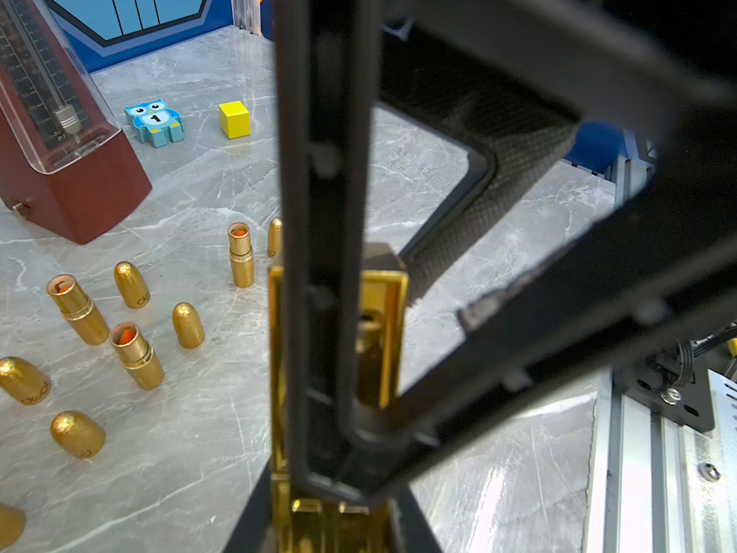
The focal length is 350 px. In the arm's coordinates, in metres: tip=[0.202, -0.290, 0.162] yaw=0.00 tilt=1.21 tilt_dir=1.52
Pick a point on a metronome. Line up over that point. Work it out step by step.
Metronome: pixel (22, 98)
Going straight down, the gripper lands at: (300, 541)
Error right in the image ≈ -0.219 m
Error up in the image ≈ 0.228 m
Image right, in the arm's axes = (cos(yaw), sin(yaw)) = (cos(0.00), sin(0.00)) = (1.000, 0.000)
Image up, in the arm's axes = (-sin(yaw), cos(yaw)) = (0.000, 1.000)
Move = error right · image right + error up · image up = -0.219 · (1.000, 0.000) + 0.228 · (0.000, 1.000) = (-0.219, 0.228) m
New position = tip + move = (0.202, -0.290) + (-0.219, 0.228) = (-0.017, -0.062) m
Distance to move = √((-0.219)² + 0.228²) = 0.316 m
Lined up before the move (within 0.02 m)? 0.316 ≥ 0.02, so no
